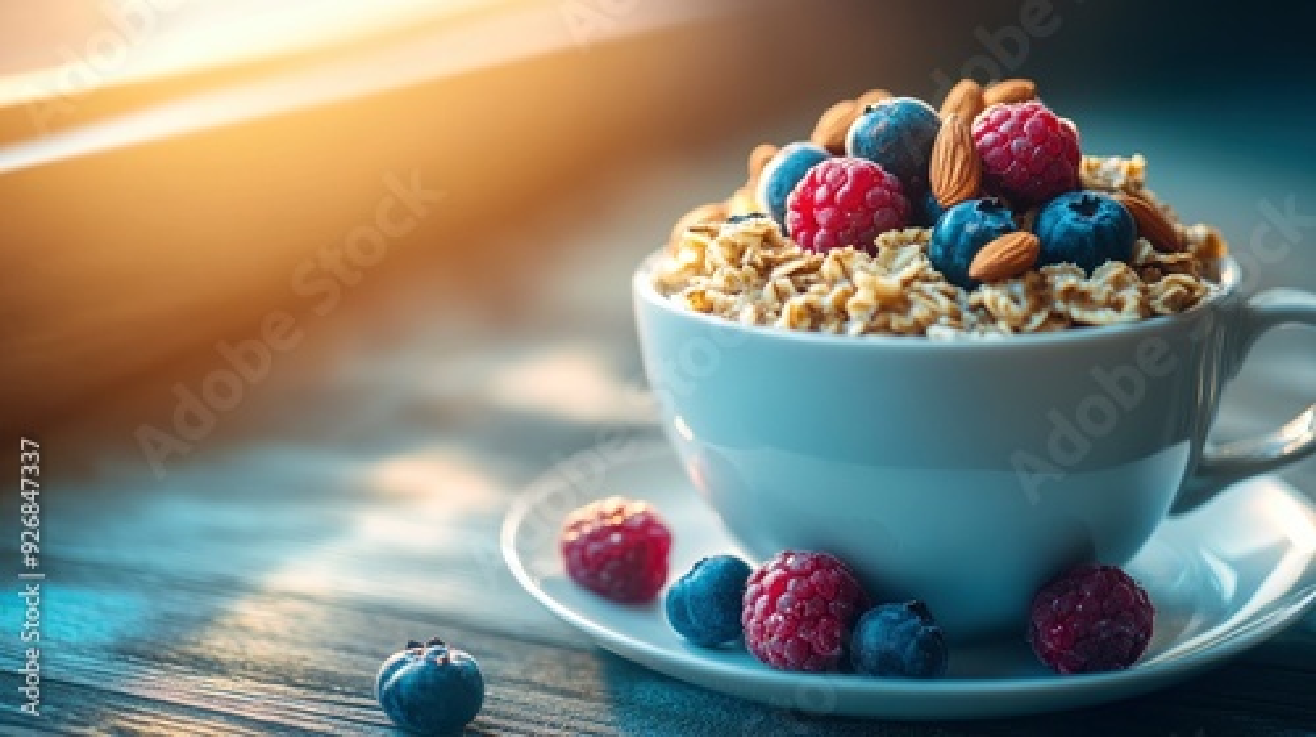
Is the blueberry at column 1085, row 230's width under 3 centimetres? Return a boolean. True
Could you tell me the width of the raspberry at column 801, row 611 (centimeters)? 1.9 centimetres
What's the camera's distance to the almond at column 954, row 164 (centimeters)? 39.2 centimetres
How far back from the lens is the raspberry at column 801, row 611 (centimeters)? 37.5 centimetres
